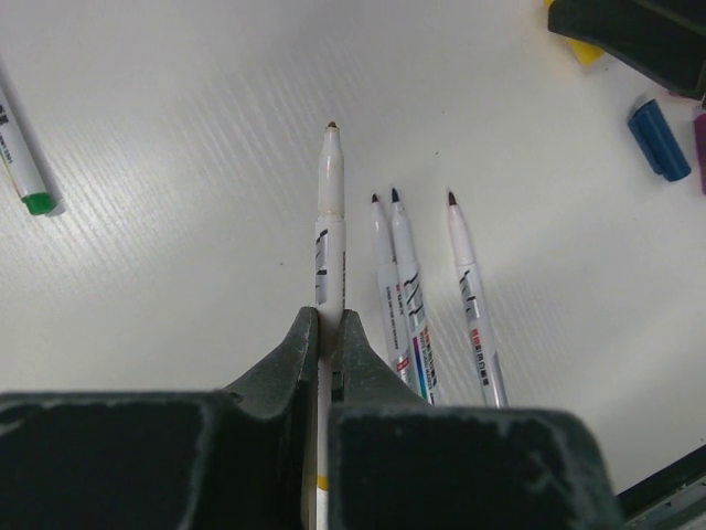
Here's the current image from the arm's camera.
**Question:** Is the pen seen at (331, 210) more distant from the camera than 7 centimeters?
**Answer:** yes

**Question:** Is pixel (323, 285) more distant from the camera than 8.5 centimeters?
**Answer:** yes

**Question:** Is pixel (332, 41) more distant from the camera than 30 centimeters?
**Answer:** no

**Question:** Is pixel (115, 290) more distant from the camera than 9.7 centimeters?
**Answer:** yes

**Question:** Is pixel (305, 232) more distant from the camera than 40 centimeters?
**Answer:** no

